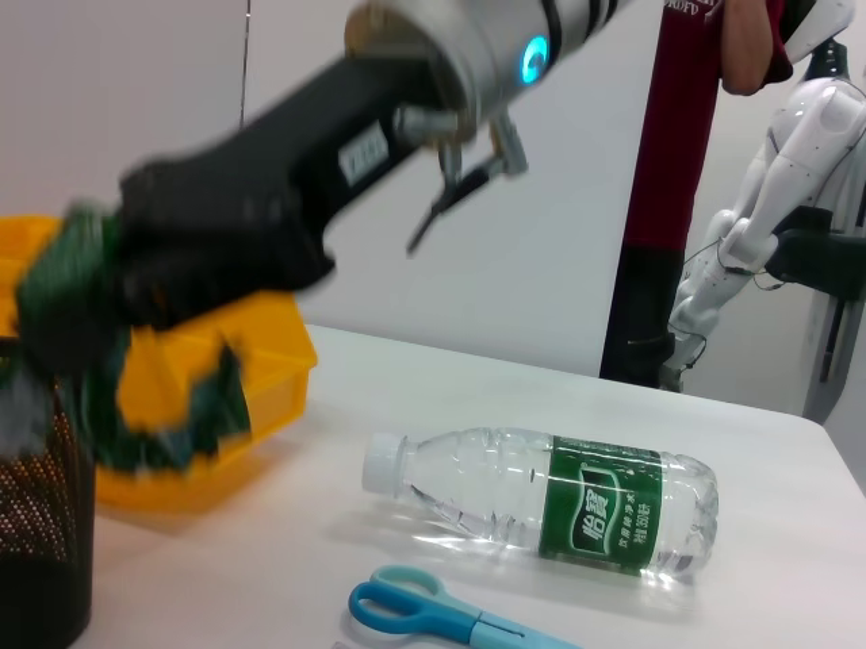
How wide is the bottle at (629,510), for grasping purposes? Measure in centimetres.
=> Best guess: 5.8 cm.
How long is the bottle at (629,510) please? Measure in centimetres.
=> That's around 17.7 cm.
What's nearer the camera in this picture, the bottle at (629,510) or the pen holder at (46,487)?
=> I'd say the pen holder.
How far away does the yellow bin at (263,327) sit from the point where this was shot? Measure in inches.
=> Estimated at 20.4 in.
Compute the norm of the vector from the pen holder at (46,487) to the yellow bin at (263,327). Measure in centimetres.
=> They're about 23.6 cm apart.
